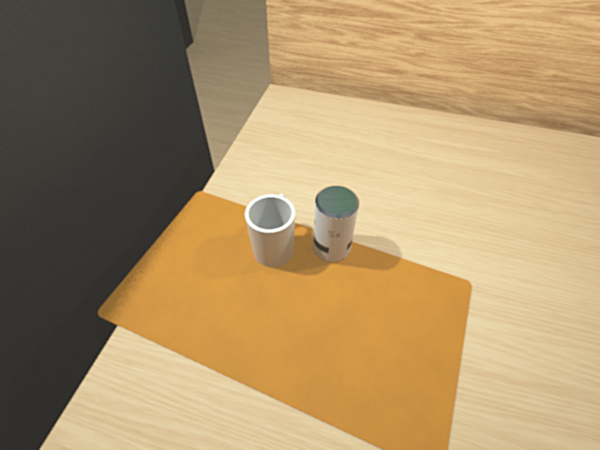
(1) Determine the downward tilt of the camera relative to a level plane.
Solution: 51 degrees
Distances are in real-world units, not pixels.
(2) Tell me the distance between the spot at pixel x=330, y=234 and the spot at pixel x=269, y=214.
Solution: 11.3 centimetres
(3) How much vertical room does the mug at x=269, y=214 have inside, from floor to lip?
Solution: 9.2 centimetres
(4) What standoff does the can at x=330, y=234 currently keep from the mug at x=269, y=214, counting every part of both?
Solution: 3.0 centimetres
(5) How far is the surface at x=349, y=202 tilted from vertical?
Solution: 90 degrees
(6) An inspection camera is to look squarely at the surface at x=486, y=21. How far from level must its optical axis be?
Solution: 0 degrees
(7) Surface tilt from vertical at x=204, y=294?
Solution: 90 degrees
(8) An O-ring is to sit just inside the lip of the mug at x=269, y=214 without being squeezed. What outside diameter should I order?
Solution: 6.6 centimetres
